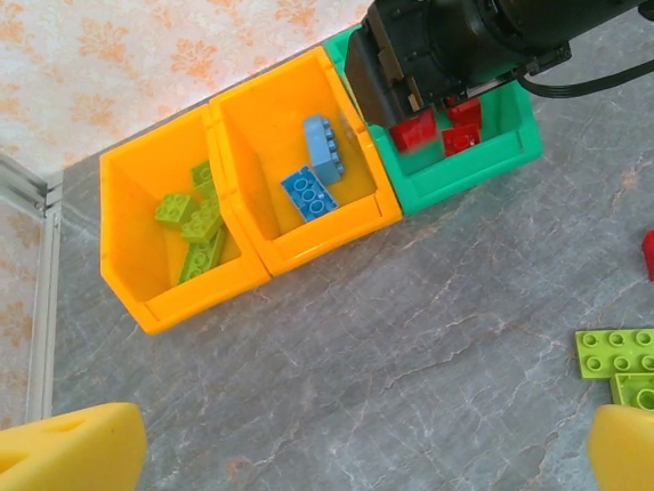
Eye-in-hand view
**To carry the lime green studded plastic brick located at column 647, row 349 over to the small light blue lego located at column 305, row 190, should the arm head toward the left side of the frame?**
yes

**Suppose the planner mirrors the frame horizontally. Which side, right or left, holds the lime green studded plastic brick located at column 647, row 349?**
left

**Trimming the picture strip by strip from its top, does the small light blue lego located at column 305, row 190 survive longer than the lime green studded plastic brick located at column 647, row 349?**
no

